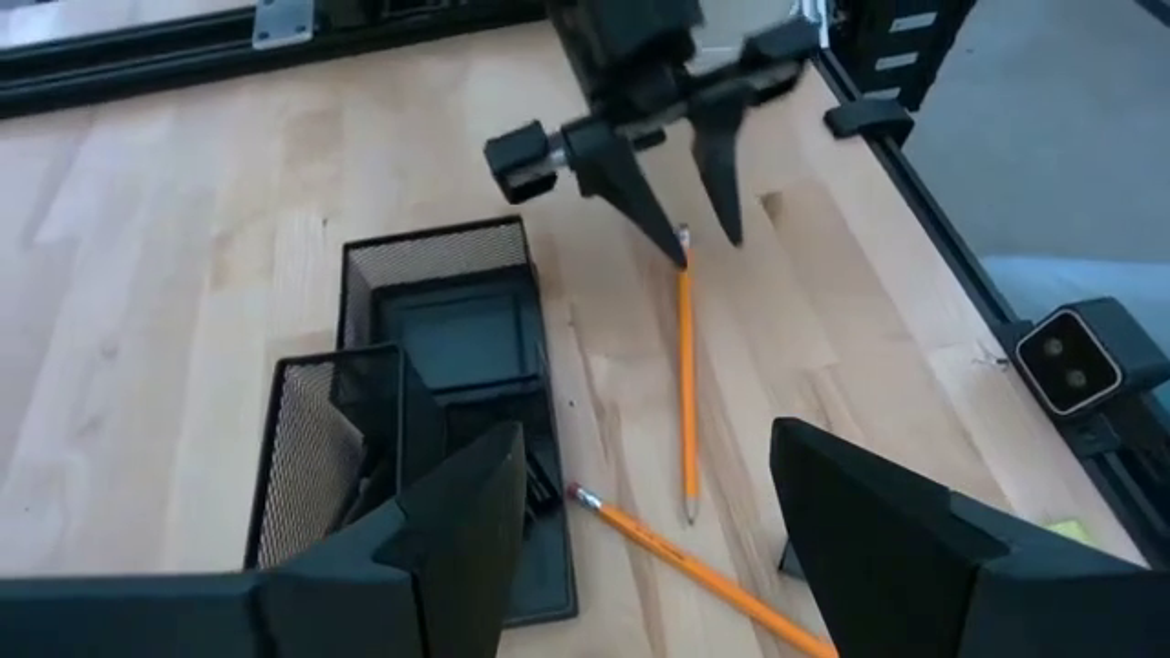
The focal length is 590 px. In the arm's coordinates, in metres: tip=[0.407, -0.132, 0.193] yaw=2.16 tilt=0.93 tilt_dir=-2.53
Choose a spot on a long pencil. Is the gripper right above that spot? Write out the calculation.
Long pencil: at (615, 518)
Spot straight below the gripper: (628, 609)
Gap right in the image ≈ -0.004 m
Gap up in the image ≈ 0.040 m
Image right, in the arm's axes = (cos(yaw), sin(yaw)) = (cos(2.16), sin(2.16)) = (-0.556, 0.831)
Image up, in the arm's axes = (-sin(yaw), cos(yaw)) = (-0.831, -0.556)
Move = gap right × image right + gap up × image up = -0.004 × (-0.556, 0.831) + 0.040 × (-0.831, -0.556) = (-0.031, -0.026) m
New position = tip + move = (0.407, -0.132) + (-0.031, -0.026) = (0.376, -0.158) m
Distance to move = √((-0.031)² + (-0.026)²) = 0.040 m
Lined up (within 0.02 m)? 0.040 ≥ 0.02, so no
